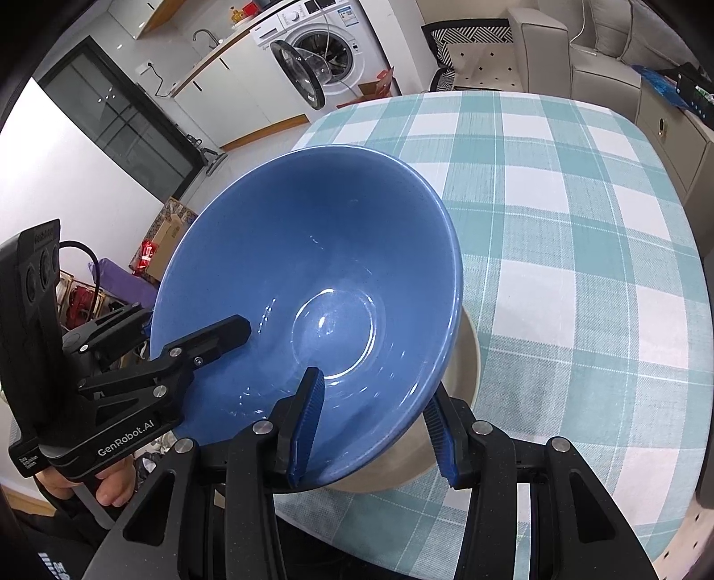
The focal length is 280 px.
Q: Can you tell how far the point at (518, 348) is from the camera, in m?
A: 0.202m.
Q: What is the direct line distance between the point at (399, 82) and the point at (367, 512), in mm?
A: 1613mm.
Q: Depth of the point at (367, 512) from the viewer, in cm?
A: 18.7cm.
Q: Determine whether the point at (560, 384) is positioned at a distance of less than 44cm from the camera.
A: Yes.
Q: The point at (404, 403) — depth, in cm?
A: 7.7cm.
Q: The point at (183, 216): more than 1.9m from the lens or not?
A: No.
